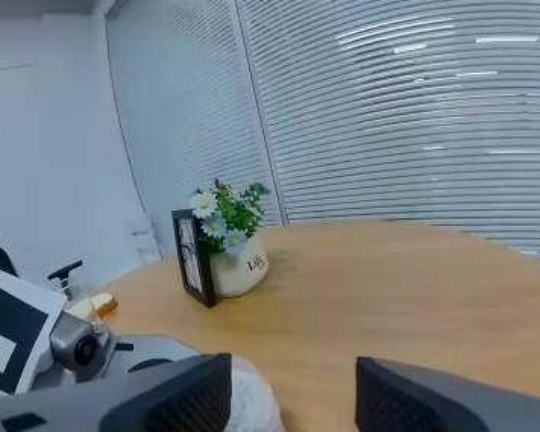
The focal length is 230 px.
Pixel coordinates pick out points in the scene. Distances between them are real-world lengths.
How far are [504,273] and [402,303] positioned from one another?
0.176m

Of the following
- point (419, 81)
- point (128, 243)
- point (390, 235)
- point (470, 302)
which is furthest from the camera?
point (128, 243)

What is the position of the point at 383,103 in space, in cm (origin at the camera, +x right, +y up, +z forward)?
(32.7, 34.5, 61.4)

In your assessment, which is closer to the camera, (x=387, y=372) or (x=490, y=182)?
(x=387, y=372)

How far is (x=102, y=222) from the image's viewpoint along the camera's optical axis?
145.6 cm

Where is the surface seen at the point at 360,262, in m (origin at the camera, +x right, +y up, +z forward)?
(0.159, -0.081, 0.378)

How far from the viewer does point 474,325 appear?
16.8cm

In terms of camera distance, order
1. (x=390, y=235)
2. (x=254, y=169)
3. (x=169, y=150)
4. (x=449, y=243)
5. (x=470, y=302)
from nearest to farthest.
(x=470, y=302), (x=449, y=243), (x=390, y=235), (x=254, y=169), (x=169, y=150)

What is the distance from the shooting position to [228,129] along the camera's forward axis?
0.953 meters

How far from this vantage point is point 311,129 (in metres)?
0.761

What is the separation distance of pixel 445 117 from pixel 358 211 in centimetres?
39.4

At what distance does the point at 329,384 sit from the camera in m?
0.162

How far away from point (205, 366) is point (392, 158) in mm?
728

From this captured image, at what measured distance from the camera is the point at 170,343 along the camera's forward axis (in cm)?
15.2

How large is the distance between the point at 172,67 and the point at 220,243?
1.141 metres

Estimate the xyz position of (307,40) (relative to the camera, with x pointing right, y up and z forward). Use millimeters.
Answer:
(110, 594, 682)

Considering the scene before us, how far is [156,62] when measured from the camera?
1.092 metres

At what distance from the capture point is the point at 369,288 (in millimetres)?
294

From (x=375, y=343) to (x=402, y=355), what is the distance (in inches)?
1.23

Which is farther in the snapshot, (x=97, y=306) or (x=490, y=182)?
(x=490, y=182)

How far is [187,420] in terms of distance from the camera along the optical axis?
5.5 cm

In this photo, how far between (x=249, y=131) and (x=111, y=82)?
1.294 metres

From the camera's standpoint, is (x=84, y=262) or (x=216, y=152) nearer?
(x=216, y=152)
